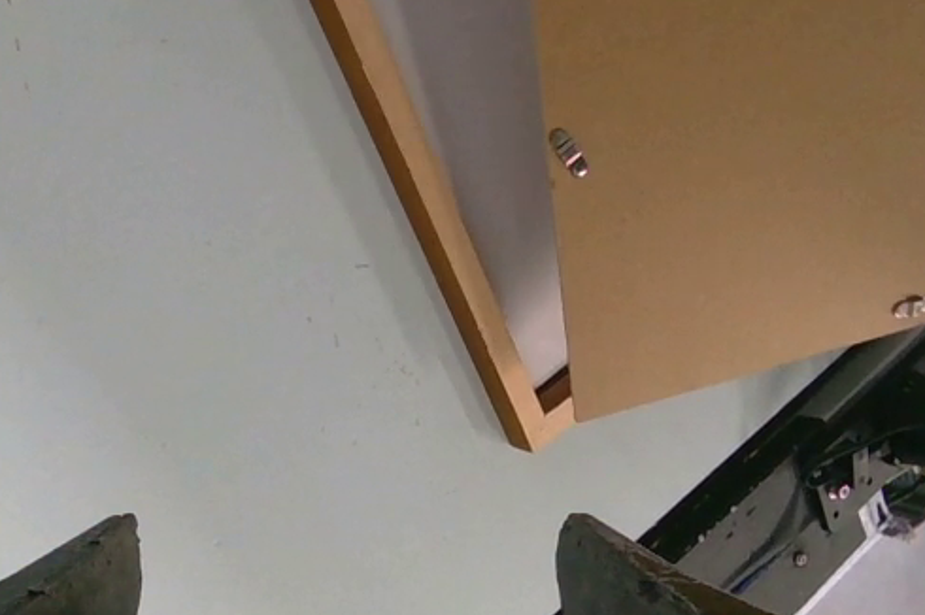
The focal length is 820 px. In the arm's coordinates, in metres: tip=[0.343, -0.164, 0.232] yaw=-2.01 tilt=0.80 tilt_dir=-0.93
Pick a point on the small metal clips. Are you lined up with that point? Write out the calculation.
Small metal clips: pixel (569, 151)
Where the gripper would land if lowered straight down: (126, 387)
Offset right in the image ≈ 0.171 m
Offset up in the image ≈ 0.097 m
Image right, in the arm's axes = (cos(yaw), sin(yaw)) = (cos(-2.01), sin(-2.01)) = (-0.425, -0.905)
Image up, in the arm's axes = (-sin(yaw), cos(yaw)) = (0.905, -0.425)
Move = offset right × image right + offset up × image up = 0.171 × (-0.425, -0.905) + 0.097 × (0.905, -0.425) = (0.015, -0.196) m
Goal = tip + move = (0.343, -0.164) + (0.015, -0.196) = (0.358, -0.360) m
Distance to move = √(0.015² + (-0.196)²) = 0.197 m
Lined up (within 0.02 m)? 0.197 ≥ 0.02, so no
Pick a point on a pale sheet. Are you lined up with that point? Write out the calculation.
Pale sheet: pixel (503, 165)
Where the gripper would land if lowered straight down: (126, 387)
Offset right in the image ≈ 0.187 m
Offset up in the image ≈ 0.100 m
Image right, in the arm's axes = (cos(yaw), sin(yaw)) = (cos(-2.01), sin(-2.01)) = (-0.425, -0.905)
Image up, in the arm's axes = (-sin(yaw), cos(yaw)) = (0.905, -0.425)
Move = offset right × image right + offset up × image up = 0.187 × (-0.425, -0.905) + 0.100 × (0.905, -0.425) = (0.011, -0.212) m
Goal = tip + move = (0.343, -0.164) + (0.011, -0.212) = (0.354, -0.376) m
Distance to move = √(0.011² + (-0.212)²) = 0.212 m
Lined up (within 0.02 m)? 0.212 ≥ 0.02, so no
